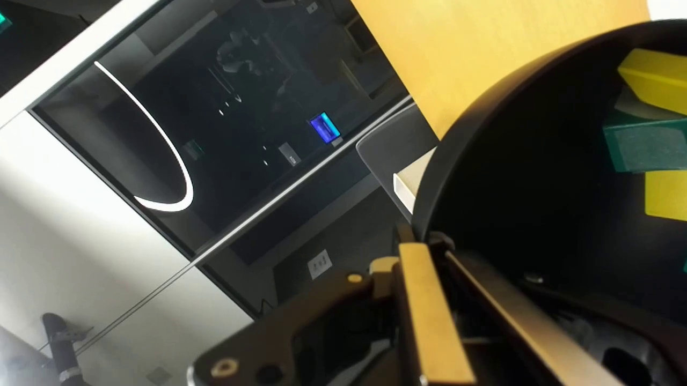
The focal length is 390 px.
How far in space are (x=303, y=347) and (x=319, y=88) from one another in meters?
3.297

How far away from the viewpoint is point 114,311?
2.964 metres

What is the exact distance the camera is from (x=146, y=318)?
301.8 cm

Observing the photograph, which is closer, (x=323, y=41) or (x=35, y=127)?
(x=35, y=127)

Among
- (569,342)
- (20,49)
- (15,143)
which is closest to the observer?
(569,342)

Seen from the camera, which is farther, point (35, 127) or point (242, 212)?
point (242, 212)

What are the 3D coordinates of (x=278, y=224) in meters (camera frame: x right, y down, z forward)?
(-0.585, 0.264, 3.478)

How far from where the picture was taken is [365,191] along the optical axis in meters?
3.539

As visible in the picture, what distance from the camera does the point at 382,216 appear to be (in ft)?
10.493

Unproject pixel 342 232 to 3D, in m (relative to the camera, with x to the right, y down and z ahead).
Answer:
(-0.021, 0.328, 3.400)

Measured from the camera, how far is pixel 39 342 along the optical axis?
2.905 metres

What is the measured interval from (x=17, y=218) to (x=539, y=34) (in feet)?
11.131

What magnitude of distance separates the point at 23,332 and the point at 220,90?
89.81 inches

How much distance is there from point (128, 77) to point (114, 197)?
3.046 ft

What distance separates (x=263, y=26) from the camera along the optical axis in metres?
3.087

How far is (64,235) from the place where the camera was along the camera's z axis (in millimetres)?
2795

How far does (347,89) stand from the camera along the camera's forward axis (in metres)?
3.288

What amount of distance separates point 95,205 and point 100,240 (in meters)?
0.258

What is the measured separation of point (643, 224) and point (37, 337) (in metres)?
3.747

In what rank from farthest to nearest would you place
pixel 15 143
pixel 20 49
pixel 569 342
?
pixel 20 49, pixel 15 143, pixel 569 342

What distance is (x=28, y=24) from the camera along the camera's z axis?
10.399ft

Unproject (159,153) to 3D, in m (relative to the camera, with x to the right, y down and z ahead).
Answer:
(-1.483, -0.337, 3.152)
